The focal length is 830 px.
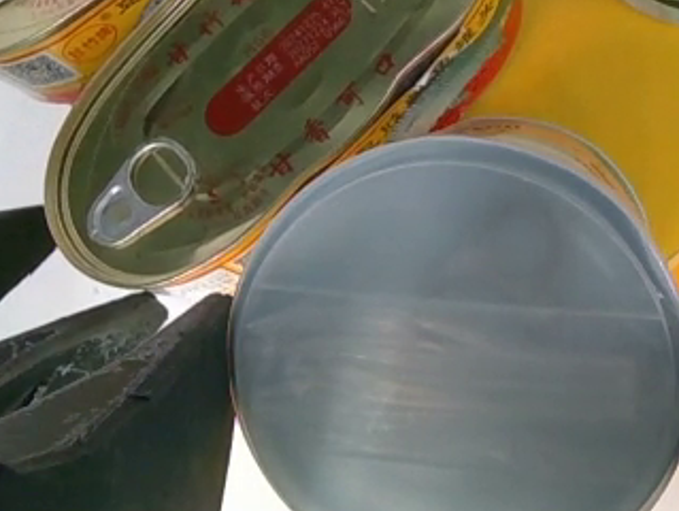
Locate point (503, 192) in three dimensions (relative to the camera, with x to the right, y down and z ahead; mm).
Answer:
(25, -10, 125)

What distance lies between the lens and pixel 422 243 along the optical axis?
12.9 cm

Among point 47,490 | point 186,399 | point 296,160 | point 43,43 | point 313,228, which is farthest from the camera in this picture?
point 43,43

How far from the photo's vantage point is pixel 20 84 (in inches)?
10.78

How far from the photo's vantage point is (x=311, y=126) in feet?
0.706

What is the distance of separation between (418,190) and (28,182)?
0.679 meters

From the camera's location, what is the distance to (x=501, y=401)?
5.16 inches

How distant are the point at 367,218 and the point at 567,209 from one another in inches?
1.23

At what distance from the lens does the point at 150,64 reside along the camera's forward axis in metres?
0.236

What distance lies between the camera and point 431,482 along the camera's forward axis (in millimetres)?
139

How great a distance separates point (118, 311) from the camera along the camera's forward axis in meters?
0.233

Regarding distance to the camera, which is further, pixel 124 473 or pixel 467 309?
pixel 467 309

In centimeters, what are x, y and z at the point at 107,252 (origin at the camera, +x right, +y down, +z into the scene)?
(-5.9, -0.1, 22.7)

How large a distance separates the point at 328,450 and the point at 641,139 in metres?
0.135

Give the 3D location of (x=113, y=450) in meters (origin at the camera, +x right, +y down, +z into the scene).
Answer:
(-0.023, 0.020, 0.092)

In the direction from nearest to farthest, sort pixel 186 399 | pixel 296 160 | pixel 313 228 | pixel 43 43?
1. pixel 186 399
2. pixel 313 228
3. pixel 296 160
4. pixel 43 43

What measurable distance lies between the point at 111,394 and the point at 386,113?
0.410ft

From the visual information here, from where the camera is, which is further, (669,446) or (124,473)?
(669,446)

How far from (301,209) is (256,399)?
33 millimetres

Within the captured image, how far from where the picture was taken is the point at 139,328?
0.765 feet

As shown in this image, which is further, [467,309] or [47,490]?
[467,309]

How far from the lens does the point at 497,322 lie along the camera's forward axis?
0.128 meters
